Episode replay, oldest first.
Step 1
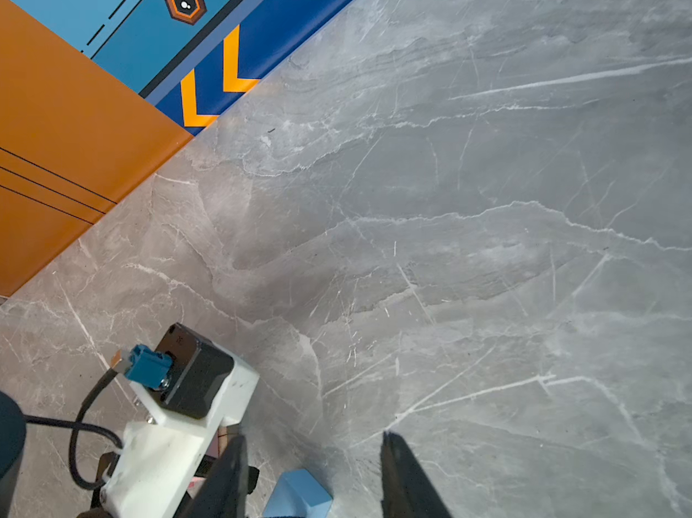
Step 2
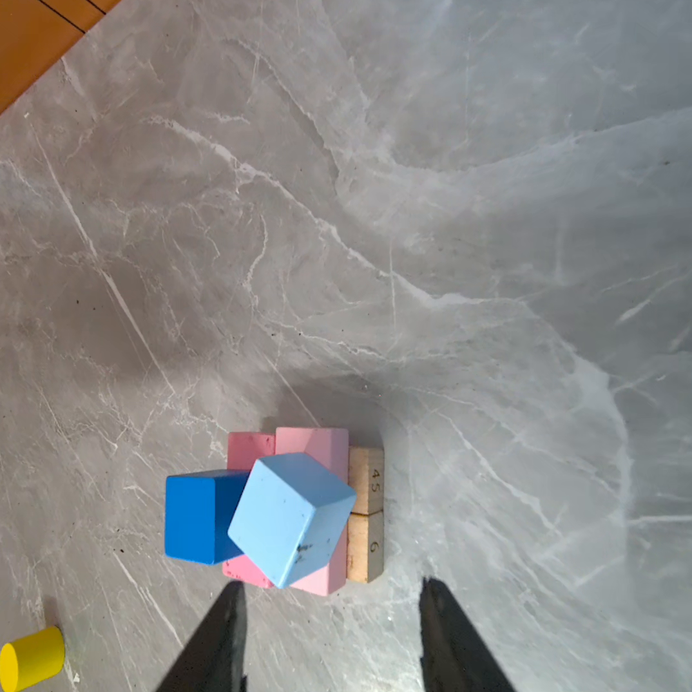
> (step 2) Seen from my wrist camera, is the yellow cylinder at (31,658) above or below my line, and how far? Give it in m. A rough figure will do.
Down: 0.22 m
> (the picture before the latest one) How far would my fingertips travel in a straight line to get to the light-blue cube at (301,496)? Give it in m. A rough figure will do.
About 0.18 m
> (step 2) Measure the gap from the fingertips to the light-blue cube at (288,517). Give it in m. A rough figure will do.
About 0.05 m
